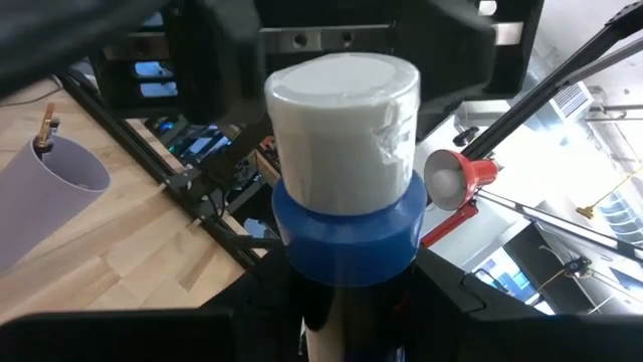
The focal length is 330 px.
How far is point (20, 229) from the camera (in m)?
0.300
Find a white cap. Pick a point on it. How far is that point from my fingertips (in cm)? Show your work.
Where the fingertips would meet: pixel (353, 241), depth ≈ 11.0 cm
White cap: pixel (343, 99), depth ≈ 5.1 cm
Ahead = object depth − fingertip depth = 5.1 − 11.0 = -5.9 cm
Right of the fingertips ≈ -0.7 cm
Down from the fingertips ≈ -3.2 cm
Straight-line distance = √(ahead² + right² + down²) = √((-5.9)² + (-0.7)² + (-3.2)²) = 6.7 cm
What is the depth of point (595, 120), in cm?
285.3
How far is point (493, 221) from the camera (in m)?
4.511
